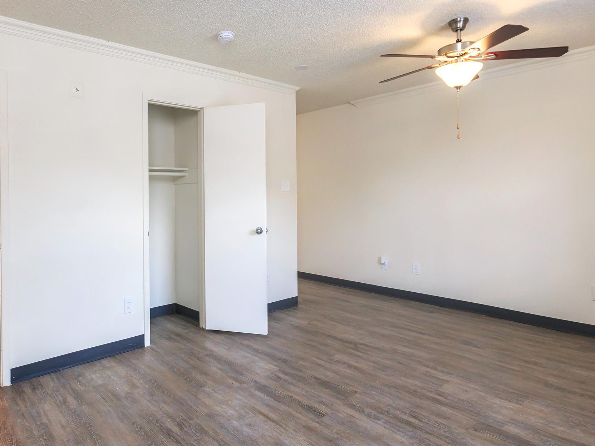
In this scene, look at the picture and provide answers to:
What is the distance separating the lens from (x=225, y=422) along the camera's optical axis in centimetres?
216

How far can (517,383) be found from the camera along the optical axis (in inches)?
107

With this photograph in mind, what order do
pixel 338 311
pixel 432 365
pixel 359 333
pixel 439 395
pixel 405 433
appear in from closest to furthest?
pixel 405 433
pixel 439 395
pixel 432 365
pixel 359 333
pixel 338 311

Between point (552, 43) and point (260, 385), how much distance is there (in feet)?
11.5

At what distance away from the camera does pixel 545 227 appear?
3885 millimetres

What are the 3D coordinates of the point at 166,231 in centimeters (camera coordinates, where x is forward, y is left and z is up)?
(412, 140, -9)

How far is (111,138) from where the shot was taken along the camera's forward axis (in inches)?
118

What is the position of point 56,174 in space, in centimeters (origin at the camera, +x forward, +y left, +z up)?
(271, 173, 34)

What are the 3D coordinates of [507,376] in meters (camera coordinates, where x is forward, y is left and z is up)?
(2.83, -1.41, -1.04)

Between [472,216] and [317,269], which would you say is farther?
[317,269]

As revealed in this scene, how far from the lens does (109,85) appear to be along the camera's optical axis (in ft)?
9.81

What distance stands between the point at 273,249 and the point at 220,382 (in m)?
1.92

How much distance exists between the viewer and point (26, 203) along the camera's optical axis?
2.58 m

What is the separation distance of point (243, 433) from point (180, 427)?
35 centimetres

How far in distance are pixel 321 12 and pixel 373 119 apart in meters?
2.58

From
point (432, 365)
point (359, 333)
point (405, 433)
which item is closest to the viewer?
point (405, 433)

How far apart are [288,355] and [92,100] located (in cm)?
247

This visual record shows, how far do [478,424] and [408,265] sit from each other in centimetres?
271

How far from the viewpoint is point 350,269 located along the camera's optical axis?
213 inches

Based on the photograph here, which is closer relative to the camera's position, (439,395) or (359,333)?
(439,395)

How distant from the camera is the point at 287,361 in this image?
9.81 ft

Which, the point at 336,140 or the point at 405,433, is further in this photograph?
the point at 336,140

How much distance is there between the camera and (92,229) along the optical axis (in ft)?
9.55
